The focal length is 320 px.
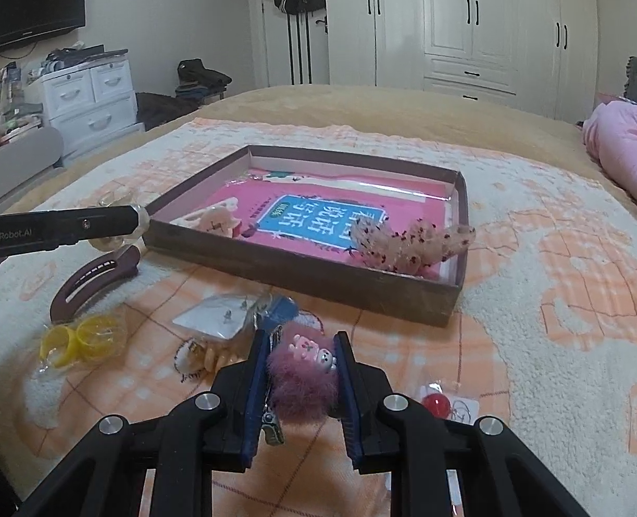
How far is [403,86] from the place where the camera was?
229.7cm

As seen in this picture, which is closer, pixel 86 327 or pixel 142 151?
pixel 86 327

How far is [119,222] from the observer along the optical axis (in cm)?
16.3

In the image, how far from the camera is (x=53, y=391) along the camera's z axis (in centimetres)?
15.0

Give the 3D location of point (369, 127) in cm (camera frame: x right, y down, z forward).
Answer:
(11.8, -30.0, 68.4)

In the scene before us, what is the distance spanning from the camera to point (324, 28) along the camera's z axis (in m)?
2.563

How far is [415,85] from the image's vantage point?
226.1cm

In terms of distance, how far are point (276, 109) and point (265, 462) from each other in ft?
3.073

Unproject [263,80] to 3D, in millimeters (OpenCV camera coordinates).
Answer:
(-586, -1968, 3113)

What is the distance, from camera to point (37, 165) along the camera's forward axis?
2.927 ft

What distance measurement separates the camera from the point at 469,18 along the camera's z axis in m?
1.766

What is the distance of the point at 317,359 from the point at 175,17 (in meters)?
2.761

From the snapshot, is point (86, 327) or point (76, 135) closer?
point (86, 327)

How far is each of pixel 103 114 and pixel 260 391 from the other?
1.718 meters

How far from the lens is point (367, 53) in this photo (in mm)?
2223

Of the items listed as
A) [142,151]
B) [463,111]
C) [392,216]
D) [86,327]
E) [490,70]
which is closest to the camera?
[86,327]

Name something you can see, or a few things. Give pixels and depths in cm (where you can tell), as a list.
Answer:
- beige coil tie (210,357)
- red bead card (438,404): 14.2 cm
- fuzzy pink hair clip (303,378): 9.9 cm
- maroon hair clip (95,278): 23.1 cm

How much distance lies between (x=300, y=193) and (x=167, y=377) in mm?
274
